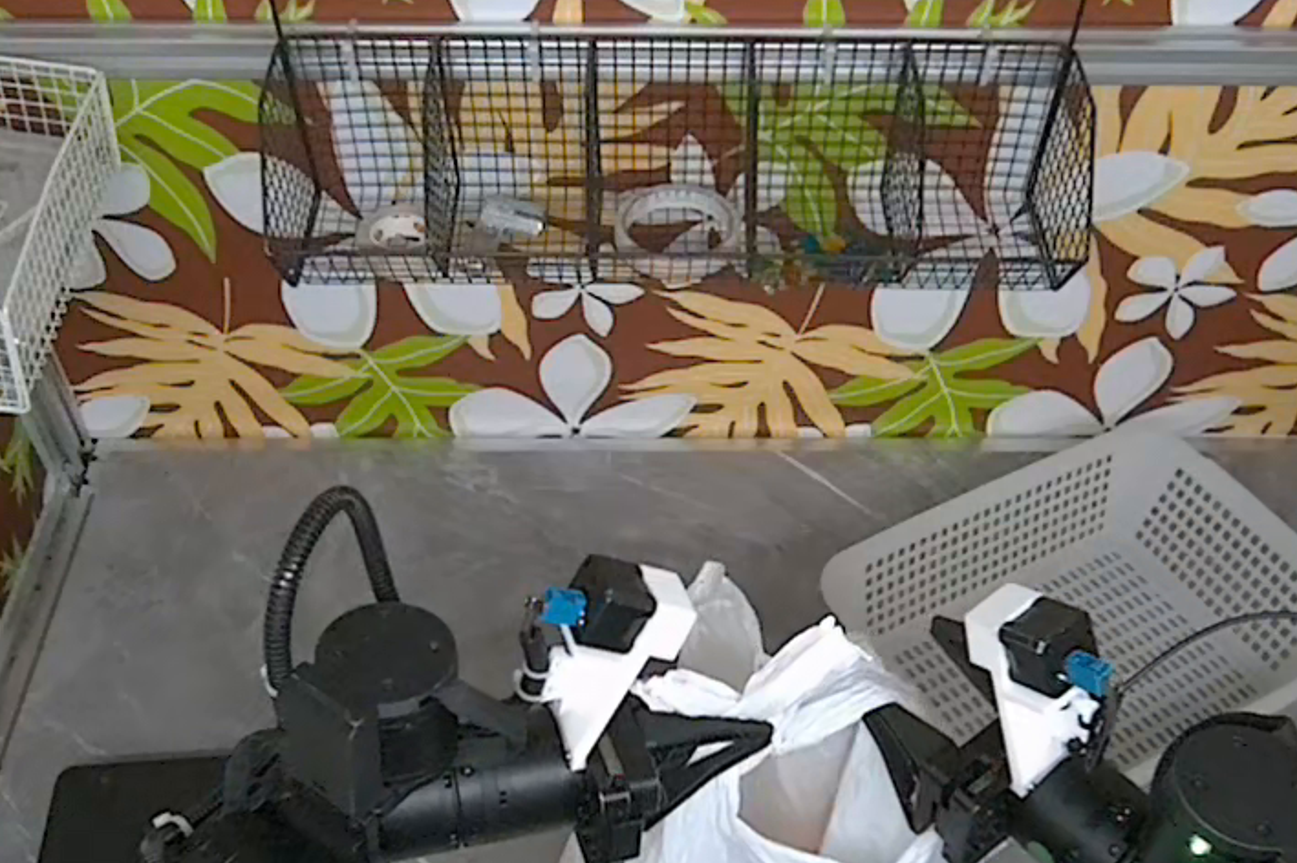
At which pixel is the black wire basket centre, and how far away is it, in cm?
(503, 132), 100.8 cm
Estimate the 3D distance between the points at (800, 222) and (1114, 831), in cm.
66.1
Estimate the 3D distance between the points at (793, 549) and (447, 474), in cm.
32.1
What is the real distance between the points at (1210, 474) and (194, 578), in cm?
84.2
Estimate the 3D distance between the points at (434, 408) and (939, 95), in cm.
53.2
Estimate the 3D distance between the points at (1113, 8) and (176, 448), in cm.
87.6
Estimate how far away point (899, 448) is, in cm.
124.3
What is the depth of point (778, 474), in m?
1.219
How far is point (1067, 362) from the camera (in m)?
1.199
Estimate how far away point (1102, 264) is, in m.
1.118
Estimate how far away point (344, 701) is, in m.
0.519
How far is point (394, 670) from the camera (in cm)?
53.1
